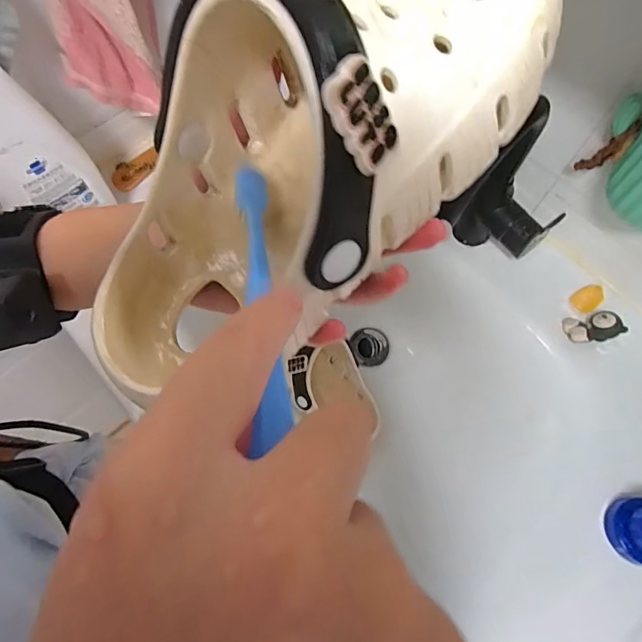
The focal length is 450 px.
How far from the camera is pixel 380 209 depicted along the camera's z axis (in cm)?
15.5

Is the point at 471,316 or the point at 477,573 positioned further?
the point at 471,316

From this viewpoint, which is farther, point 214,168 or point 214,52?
point 214,168

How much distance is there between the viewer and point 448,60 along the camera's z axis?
0.153 meters

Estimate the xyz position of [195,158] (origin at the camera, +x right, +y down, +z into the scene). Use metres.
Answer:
(-0.054, -0.069, 0.190)

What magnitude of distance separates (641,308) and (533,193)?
0.180 m

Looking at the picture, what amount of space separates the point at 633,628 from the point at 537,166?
1.567 feet

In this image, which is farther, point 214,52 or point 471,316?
point 471,316

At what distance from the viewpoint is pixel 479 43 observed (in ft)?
0.513

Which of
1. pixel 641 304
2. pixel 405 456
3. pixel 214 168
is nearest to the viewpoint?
pixel 214 168

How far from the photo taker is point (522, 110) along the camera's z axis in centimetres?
17.4

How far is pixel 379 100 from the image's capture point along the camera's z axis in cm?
12.9

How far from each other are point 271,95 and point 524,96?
105mm

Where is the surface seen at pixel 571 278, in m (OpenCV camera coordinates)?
(0.306, -0.052, 0.555)

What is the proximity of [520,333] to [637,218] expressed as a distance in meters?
0.205

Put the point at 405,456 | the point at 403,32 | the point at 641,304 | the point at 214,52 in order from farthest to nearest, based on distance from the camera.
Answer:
1. the point at 405,456
2. the point at 641,304
3. the point at 214,52
4. the point at 403,32

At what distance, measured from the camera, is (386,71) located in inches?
5.62

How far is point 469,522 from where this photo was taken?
0.565 meters

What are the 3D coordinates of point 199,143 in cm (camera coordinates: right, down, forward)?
(-5.2, -7.5, 18.7)

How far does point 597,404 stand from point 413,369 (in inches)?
8.66

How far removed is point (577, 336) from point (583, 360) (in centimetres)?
5.1

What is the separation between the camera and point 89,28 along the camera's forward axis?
17.21 inches

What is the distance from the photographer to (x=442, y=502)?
1.922 ft
